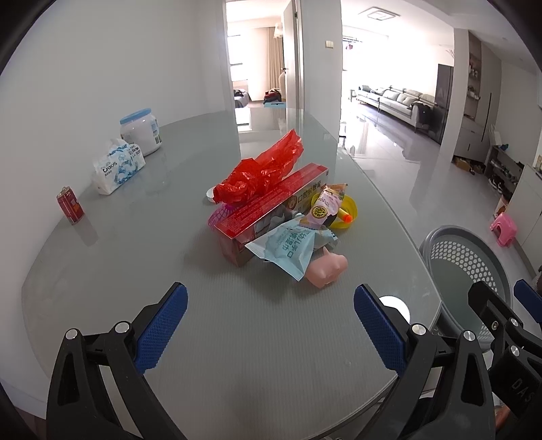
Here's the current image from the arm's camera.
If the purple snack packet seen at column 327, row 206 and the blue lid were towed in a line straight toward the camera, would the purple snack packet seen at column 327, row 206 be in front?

Yes

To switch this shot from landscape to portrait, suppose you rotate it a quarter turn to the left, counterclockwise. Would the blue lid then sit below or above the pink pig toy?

Below

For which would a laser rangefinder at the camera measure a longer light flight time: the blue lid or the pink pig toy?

The blue lid

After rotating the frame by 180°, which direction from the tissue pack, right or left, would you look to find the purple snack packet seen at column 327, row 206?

Left

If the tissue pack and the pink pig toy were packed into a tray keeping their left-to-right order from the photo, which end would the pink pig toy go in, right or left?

Right

